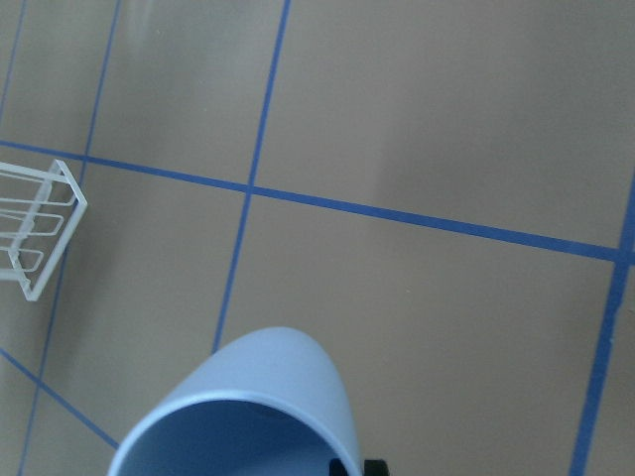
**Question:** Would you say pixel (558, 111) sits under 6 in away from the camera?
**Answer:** no

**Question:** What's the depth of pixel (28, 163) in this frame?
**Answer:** 36.1 in

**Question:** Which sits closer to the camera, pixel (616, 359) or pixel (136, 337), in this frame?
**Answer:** pixel (616, 359)

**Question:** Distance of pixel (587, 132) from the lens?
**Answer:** 14.4 in

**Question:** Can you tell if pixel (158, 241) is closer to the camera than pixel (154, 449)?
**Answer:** no

